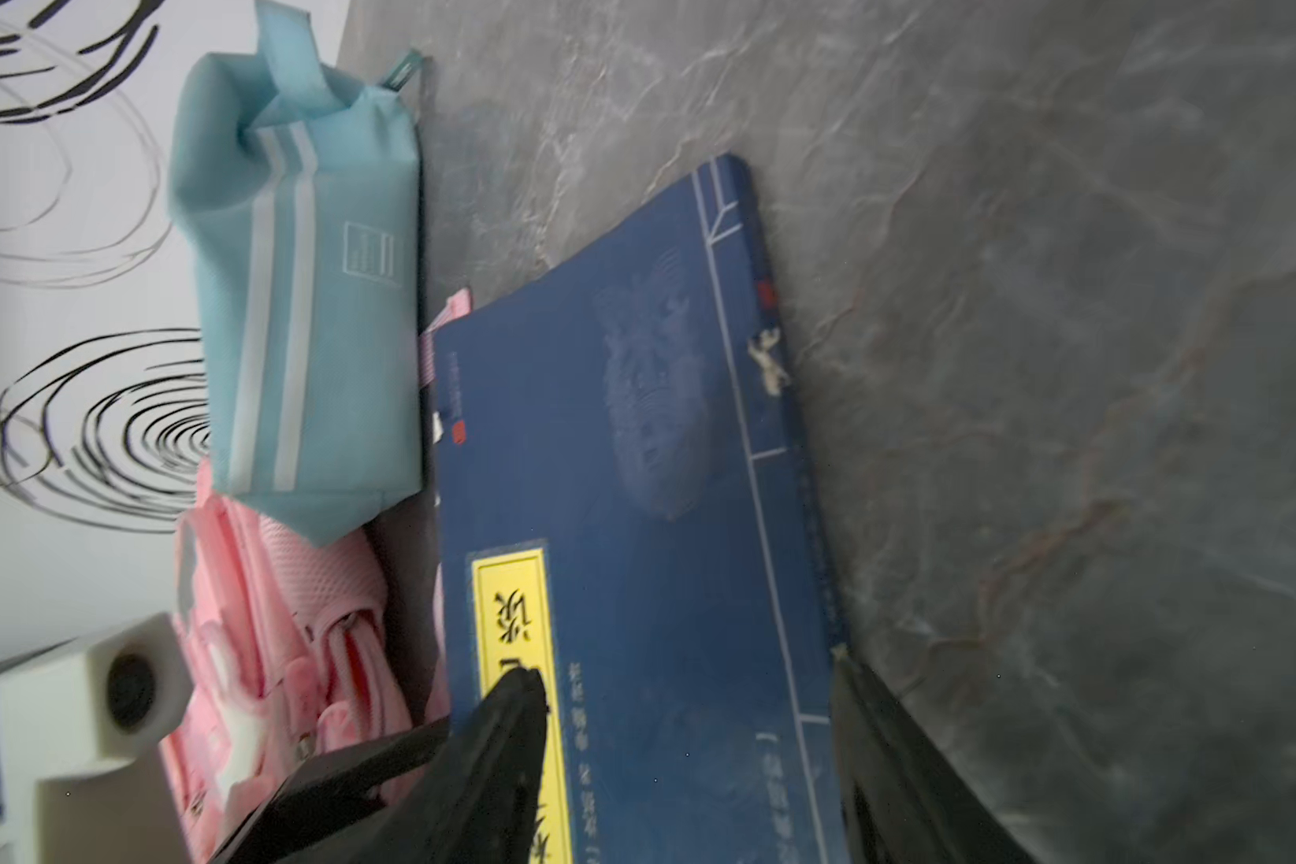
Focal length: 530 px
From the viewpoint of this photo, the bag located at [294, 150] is 0.249 m away.
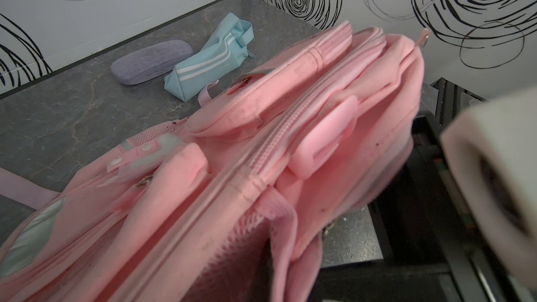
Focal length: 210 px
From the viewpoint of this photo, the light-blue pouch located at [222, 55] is 0.441 m away.
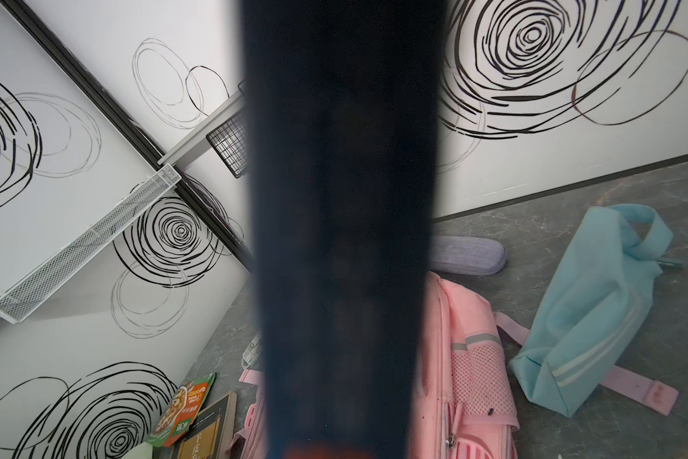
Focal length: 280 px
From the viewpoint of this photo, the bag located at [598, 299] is 0.278 m away.
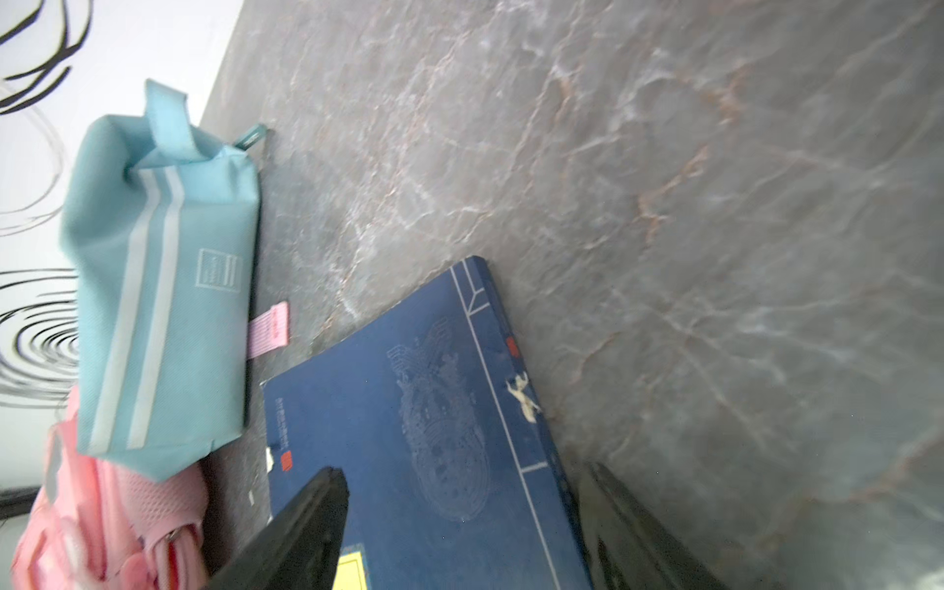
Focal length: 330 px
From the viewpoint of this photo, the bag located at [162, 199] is 0.216 m away.
